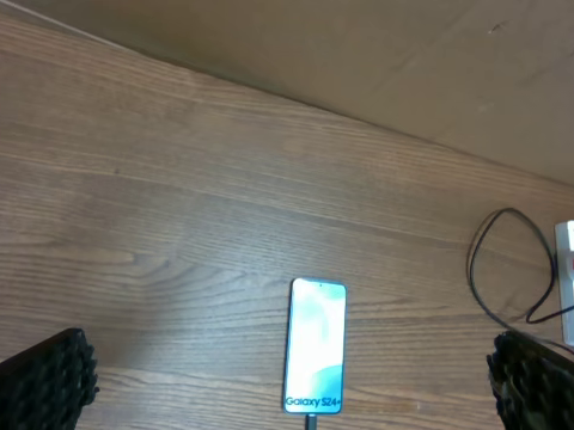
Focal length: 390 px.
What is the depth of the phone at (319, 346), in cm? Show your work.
Actual size ~ 7.4 cm
Opposite edges: (287, 345), (344, 348)
Size in pixels = sqrt((344 - 287)**2 + (348 - 345)**2) = 57 px
Distance from the camera = focal length * actual size / size in pixels = 390 * 7.4 / 57 = 50.6 cm
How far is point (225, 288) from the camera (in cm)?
46.7
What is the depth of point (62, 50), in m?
0.468
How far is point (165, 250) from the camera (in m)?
0.455
